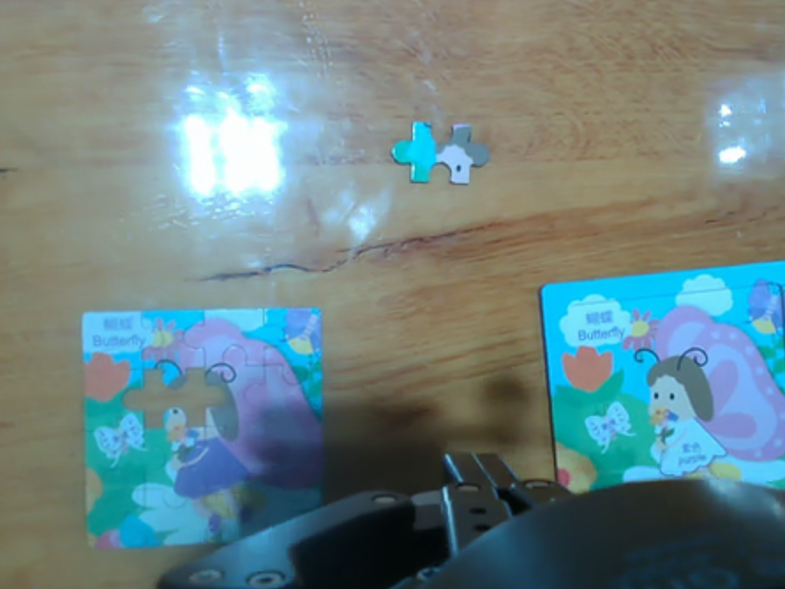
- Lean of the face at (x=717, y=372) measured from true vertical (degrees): 89°
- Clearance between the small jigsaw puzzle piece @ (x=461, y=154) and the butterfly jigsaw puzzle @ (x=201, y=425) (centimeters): 9.9 cm
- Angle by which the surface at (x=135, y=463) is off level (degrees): 2°
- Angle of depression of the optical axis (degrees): 80°
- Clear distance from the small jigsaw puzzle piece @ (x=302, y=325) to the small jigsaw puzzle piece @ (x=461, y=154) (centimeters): 9.9 cm
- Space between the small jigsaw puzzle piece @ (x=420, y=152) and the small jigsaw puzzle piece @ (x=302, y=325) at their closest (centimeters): 8.5 cm
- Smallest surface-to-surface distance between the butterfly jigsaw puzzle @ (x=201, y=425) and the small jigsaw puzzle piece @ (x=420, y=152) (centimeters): 8.5 cm
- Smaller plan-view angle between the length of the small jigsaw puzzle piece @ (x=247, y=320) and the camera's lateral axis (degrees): 0°
